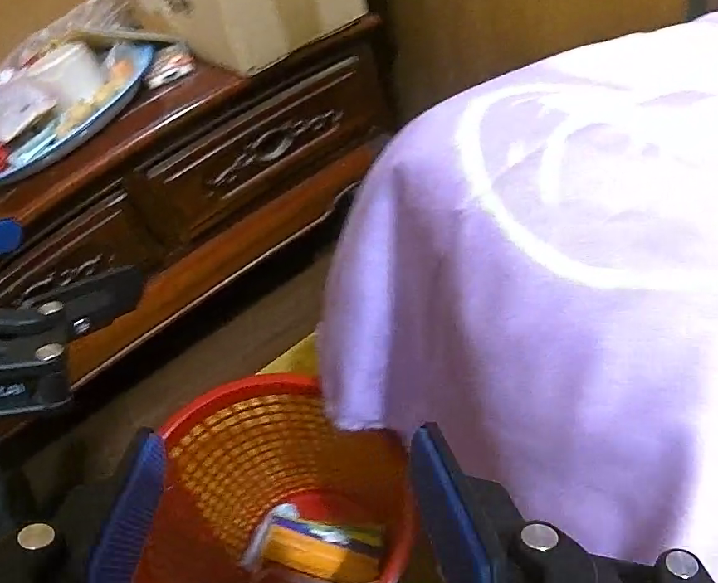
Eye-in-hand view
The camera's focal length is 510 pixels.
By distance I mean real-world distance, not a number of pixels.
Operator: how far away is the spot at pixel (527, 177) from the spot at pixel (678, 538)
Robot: Just about 0.148 metres.
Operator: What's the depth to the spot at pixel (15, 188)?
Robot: The depth is 0.504 metres.
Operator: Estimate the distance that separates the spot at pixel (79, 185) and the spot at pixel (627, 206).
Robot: 0.522 metres
